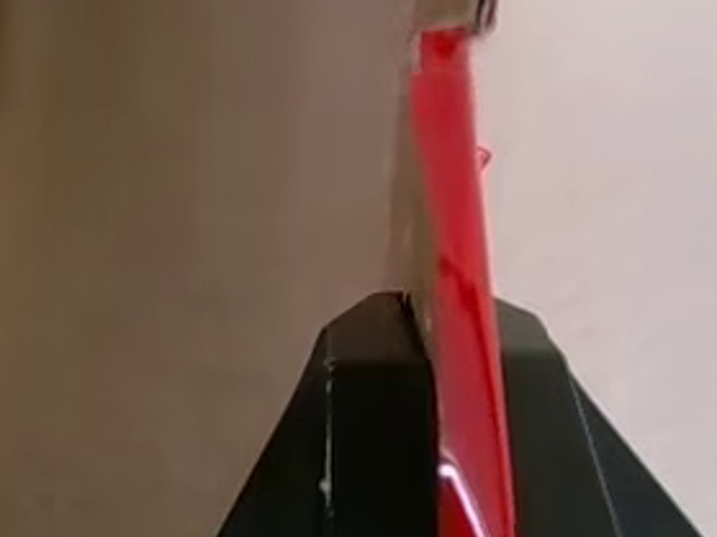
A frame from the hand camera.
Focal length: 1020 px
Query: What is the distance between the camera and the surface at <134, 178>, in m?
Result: The camera is 0.141 m from the surface at <134, 178>.
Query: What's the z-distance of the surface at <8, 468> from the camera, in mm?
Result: It's roughly 144 mm from the lens.
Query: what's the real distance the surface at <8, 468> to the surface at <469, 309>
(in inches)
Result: Roughly 3.9 in.
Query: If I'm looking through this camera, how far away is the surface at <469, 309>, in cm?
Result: The surface at <469, 309> sits about 6.6 cm away.
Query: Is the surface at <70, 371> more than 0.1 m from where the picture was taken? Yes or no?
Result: yes
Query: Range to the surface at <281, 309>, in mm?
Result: 132 mm, roughly.
